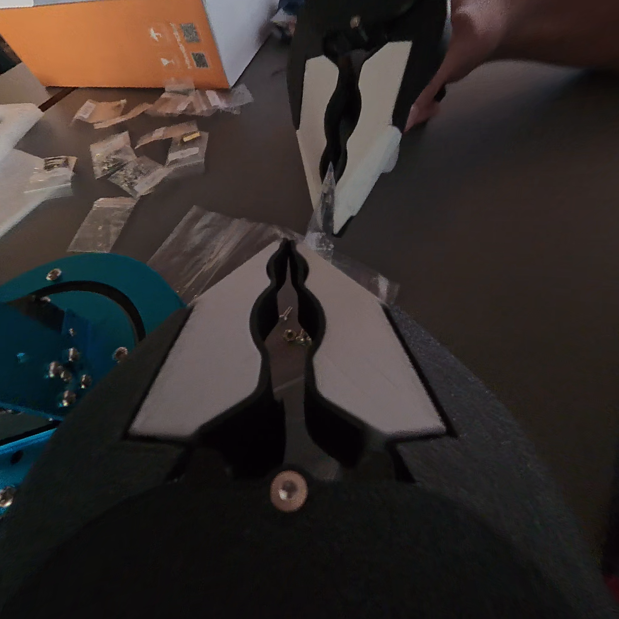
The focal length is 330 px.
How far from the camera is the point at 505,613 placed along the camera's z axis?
0.150 feet

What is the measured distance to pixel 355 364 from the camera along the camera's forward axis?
8.0 cm

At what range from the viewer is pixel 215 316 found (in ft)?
0.299

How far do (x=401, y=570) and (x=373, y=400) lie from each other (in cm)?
2.9

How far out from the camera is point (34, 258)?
0.255 metres

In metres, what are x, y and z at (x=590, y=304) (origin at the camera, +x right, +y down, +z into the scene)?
(0.152, -0.004, 0.190)

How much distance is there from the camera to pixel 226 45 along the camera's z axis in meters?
0.307

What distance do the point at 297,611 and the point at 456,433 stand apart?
0.040 metres

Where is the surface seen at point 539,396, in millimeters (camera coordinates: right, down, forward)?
(110, 40, 173)

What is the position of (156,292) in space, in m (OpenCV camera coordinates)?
(-0.064, -0.008, 0.135)

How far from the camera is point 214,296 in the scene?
0.098 metres

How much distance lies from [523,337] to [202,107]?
1.093ft

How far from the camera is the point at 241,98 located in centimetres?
32.2

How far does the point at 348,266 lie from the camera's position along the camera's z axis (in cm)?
21.7

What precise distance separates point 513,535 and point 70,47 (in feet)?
1.715

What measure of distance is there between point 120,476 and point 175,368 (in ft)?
0.078

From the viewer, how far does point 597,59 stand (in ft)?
0.836

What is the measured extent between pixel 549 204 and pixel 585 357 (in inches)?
4.11
